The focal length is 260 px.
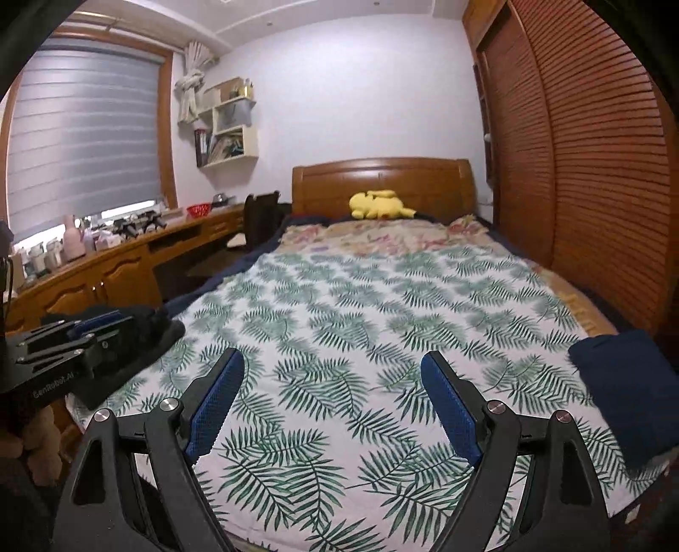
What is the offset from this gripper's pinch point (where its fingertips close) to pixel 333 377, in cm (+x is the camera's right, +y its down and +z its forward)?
(0.2, 14.9, 35.3)

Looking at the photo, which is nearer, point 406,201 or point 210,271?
point 210,271

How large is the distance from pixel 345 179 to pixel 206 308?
157.5 cm

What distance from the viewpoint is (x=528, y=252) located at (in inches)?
42.69

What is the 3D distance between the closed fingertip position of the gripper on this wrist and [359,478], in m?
0.250

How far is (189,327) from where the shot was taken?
0.705m

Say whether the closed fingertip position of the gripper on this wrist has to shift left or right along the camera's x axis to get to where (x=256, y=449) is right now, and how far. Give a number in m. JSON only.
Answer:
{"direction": "left", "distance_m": 0.113}

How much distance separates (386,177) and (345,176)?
0.328 m

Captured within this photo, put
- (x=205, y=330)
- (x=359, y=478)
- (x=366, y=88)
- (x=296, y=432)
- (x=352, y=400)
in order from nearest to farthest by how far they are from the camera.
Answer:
(x=359, y=478), (x=296, y=432), (x=352, y=400), (x=205, y=330), (x=366, y=88)

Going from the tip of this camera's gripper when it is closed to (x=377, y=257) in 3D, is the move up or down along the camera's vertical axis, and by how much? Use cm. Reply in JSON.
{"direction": "up", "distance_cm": 14.6}

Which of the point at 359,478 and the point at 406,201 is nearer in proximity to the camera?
the point at 359,478

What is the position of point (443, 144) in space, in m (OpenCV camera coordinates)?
(0.908, -1.115, 1.782)

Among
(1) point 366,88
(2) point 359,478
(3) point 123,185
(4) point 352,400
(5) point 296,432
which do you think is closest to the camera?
(2) point 359,478

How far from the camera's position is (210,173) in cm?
220.8

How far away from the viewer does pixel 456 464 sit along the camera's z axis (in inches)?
10.00

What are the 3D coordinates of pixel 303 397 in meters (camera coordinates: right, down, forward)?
(-0.050, 0.206, 0.433)

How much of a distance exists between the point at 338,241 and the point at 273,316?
35.97 inches

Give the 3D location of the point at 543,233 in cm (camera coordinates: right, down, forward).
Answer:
(99.7, -22.4, 91.5)

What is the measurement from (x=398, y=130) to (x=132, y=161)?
211.5 centimetres

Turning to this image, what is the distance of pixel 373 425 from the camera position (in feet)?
1.167

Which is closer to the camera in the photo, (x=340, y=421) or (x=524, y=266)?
(x=340, y=421)

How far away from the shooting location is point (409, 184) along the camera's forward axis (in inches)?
73.53

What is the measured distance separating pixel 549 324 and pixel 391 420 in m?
0.469

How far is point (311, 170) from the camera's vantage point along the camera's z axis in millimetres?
2062

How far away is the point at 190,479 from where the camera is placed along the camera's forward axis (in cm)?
4.8

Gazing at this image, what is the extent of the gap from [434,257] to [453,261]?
98 millimetres

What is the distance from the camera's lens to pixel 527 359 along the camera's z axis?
418mm
